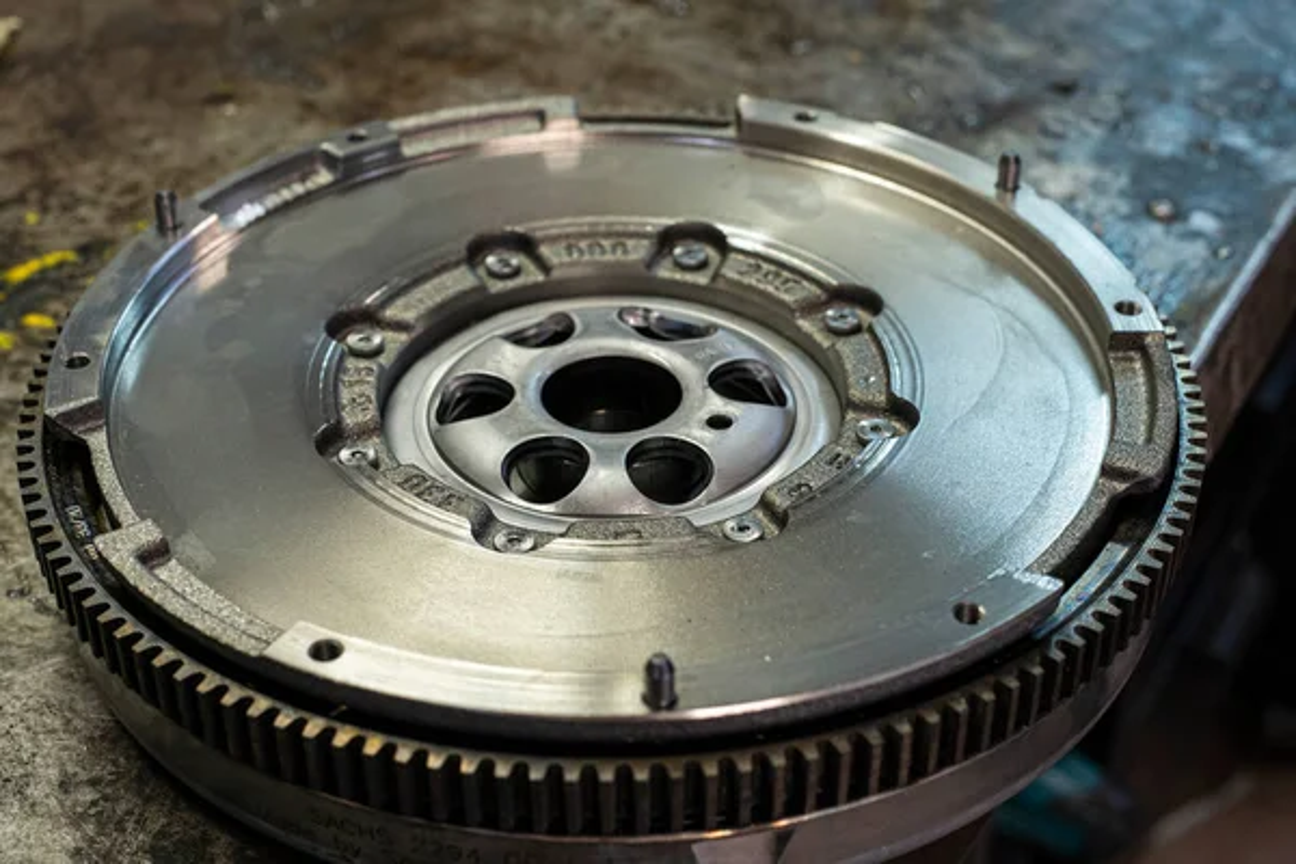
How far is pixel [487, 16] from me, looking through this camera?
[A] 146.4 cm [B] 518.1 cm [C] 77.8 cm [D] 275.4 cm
C
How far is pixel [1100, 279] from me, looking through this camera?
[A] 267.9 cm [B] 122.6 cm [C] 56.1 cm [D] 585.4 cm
C
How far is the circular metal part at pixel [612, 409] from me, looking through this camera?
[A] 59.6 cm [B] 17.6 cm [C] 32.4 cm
A
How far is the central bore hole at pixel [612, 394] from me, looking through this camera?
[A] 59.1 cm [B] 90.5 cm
A
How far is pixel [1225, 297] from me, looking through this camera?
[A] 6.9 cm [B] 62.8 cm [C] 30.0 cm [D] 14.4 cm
B
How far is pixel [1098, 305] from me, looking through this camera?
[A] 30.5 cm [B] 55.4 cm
B
